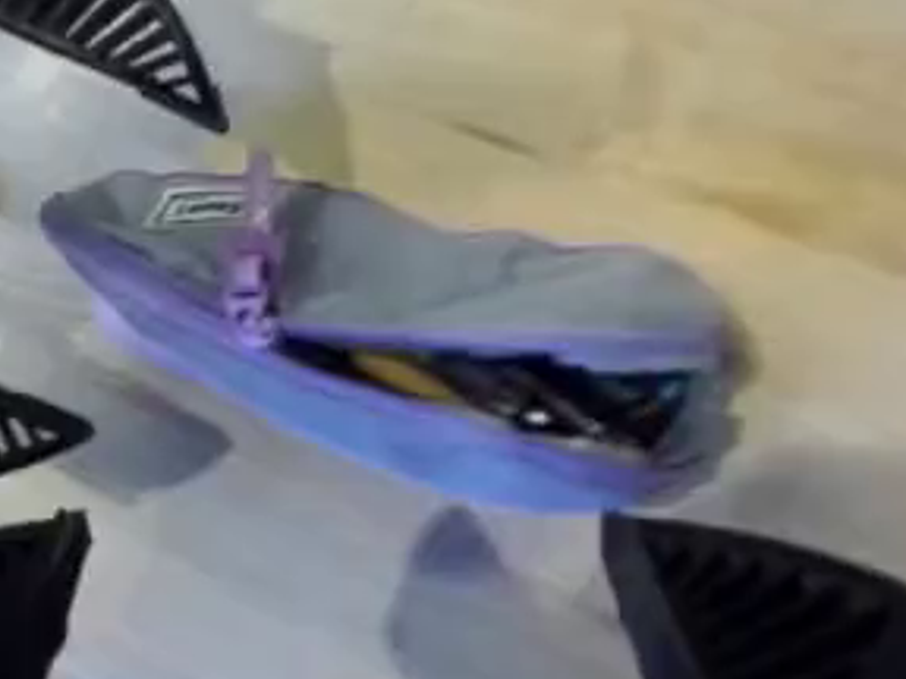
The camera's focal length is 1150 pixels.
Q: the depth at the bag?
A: 31.4 centimetres.
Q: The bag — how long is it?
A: 21.2 centimetres.
